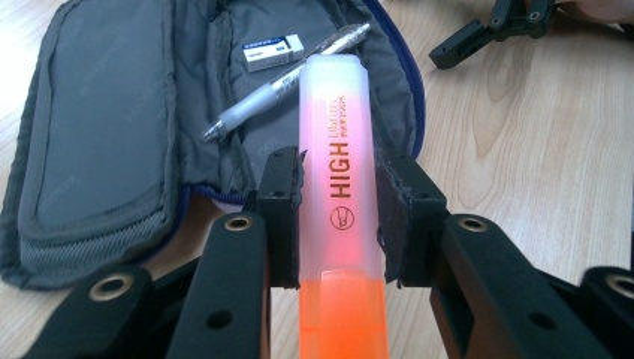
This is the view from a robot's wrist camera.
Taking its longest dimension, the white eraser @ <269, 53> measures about 1.7 inches.
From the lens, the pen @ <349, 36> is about 9.2 inches away.
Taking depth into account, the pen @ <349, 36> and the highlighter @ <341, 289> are 8.0 inches apart.
